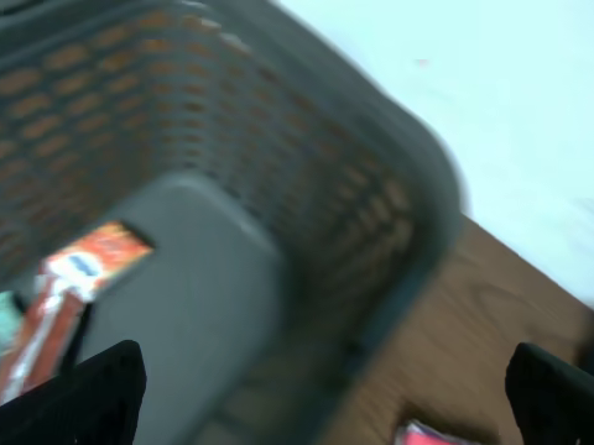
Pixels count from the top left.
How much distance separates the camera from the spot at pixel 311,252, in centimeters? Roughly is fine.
I'd estimate 44 cm.
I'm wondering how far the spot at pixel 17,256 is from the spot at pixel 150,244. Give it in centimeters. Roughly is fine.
About 12 cm, straight-line.
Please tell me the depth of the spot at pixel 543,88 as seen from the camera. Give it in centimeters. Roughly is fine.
Its depth is about 42 cm.
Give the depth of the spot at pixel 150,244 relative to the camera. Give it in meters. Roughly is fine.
I'd estimate 0.45 m.
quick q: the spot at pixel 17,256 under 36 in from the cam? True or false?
true
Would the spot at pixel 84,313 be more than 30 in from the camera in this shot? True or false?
false
